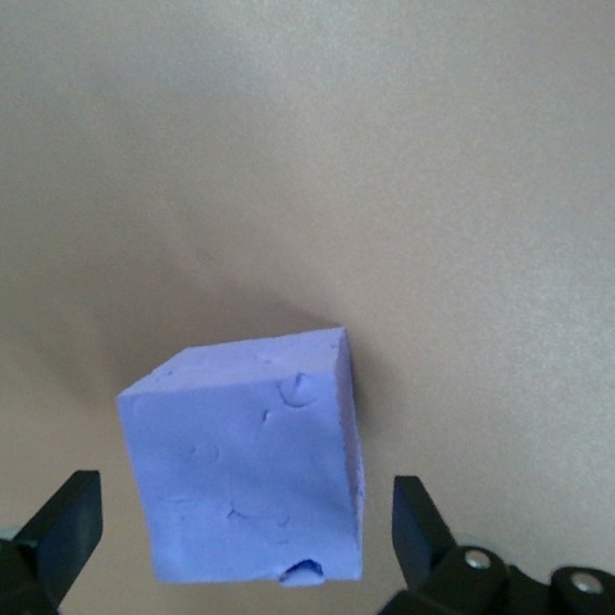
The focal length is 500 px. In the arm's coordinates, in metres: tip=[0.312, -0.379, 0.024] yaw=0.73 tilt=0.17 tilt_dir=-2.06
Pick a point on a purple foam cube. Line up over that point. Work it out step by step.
Purple foam cube: at (244, 465)
Where the gripper would land: (248, 500)
Error right in the image ≈ 0.005 m
Error up in the image ≈ 0.025 m
Image right, in the arm's axes = (cos(yaw), sin(yaw)) = (cos(0.73), sin(0.73)) = (0.745, 0.667)
Image up, in the arm's axes = (-sin(yaw), cos(yaw)) = (-0.667, 0.745)
Move = error right × image right + error up × image up = 0.005 × (0.745, 0.667) + 0.025 × (-0.667, 0.745) = (-0.013, 0.022) m
New position = tip + move = (0.312, -0.379) + (-0.013, 0.022) = (0.299, -0.357) m
Length of the move = √((-0.013)² + 0.022²) = 0.026 m
Lined up already (within 0.02 m)? 0.026 ≥ 0.02, so no
